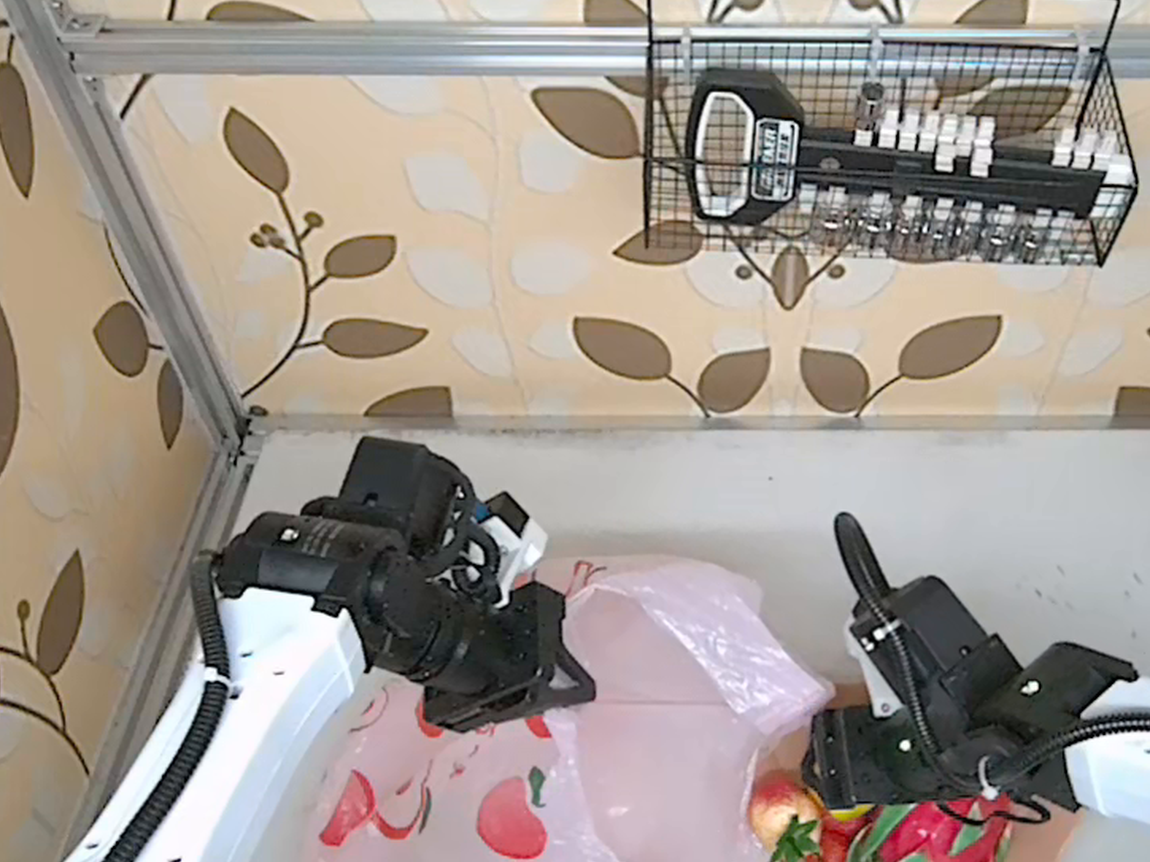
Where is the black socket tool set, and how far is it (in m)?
(895, 175), 0.857 m
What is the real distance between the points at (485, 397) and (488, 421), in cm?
2.8
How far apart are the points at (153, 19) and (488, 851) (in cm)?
70.7
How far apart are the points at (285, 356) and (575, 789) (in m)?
0.691
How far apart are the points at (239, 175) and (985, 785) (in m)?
0.838
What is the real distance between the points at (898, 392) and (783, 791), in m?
0.532
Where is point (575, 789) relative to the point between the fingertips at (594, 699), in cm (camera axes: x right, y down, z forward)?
-0.7, 5.0, -4.9
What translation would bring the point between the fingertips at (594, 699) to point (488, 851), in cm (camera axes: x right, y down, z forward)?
-6.5, 9.3, -3.5
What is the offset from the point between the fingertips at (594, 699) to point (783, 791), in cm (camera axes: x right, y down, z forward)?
13.1, 7.6, 6.4
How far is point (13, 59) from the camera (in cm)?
91.5
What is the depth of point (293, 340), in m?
1.193
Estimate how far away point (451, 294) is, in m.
1.141
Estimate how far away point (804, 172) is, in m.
0.867
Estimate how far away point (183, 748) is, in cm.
48.4
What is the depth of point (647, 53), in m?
0.908
